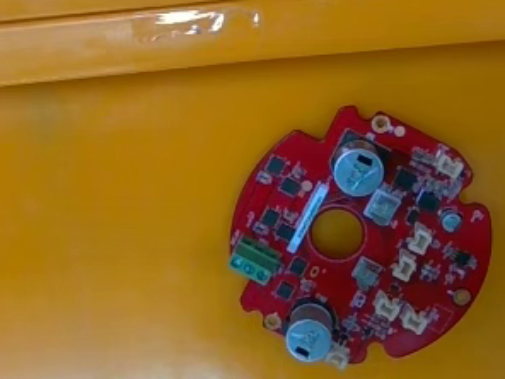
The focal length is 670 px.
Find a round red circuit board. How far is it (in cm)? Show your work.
Position in the image: (418, 260)
Edges: (272, 330), (449, 147)
Size in pixels = sqrt((449 - 272)^2 + (330 - 147)^2) = 255 px
Real size ≈ 9.3 cm
Distance from the camera = focal length * real size / size in pixels = 670 * 9.3 / 255 = 24.4 cm
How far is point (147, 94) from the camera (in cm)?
23.3
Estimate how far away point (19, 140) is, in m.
0.24
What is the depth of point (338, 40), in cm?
16.4
